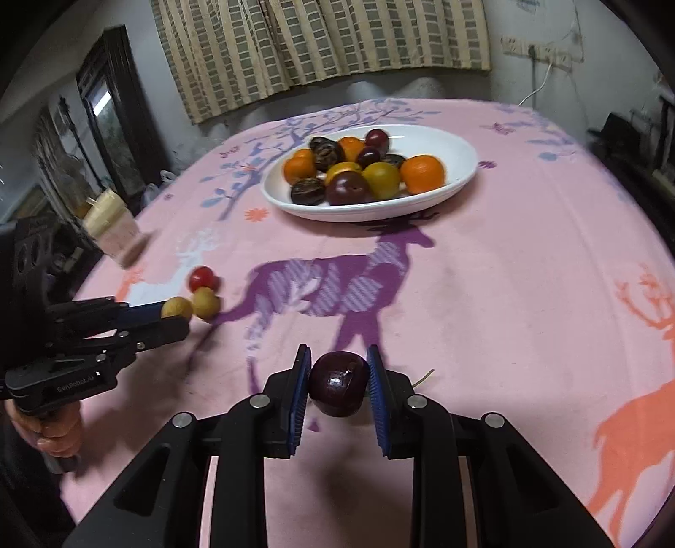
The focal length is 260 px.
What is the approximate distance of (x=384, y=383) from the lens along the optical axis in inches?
3.62

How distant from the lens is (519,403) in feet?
0.347

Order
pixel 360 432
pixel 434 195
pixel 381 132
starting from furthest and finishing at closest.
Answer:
pixel 381 132 > pixel 434 195 > pixel 360 432

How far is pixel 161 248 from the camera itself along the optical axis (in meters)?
0.318

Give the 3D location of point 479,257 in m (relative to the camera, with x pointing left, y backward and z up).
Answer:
(-0.106, -0.176, 0.022)

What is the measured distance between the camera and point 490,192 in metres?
0.225

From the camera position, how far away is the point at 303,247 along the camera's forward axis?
0.235 metres

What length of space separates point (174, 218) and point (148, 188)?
1.031 metres

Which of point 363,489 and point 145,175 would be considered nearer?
point 363,489

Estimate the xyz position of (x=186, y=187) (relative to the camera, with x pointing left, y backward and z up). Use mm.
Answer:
(333, -467, 217)

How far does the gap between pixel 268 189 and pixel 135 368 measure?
0.241 metres

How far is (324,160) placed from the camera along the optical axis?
25.7 cm

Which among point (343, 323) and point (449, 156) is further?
point (449, 156)

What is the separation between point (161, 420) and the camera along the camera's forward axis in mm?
145

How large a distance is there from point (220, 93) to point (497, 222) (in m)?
1.306

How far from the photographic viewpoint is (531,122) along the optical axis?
348 millimetres

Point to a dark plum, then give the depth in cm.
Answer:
[340,384], 10.5 cm

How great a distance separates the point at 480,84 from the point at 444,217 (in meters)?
1.007
